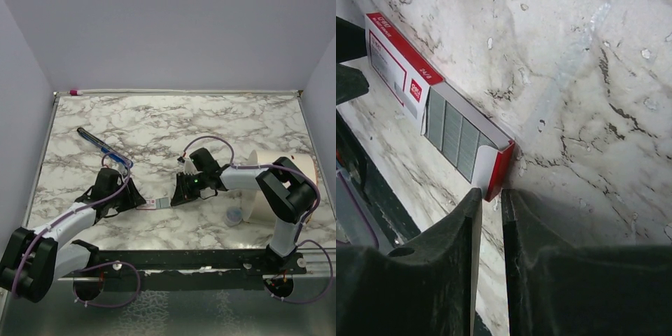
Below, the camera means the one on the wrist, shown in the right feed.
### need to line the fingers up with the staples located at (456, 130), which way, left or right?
left

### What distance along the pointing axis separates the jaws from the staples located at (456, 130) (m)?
0.025 m

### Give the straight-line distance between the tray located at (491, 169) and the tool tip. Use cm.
1.6 cm

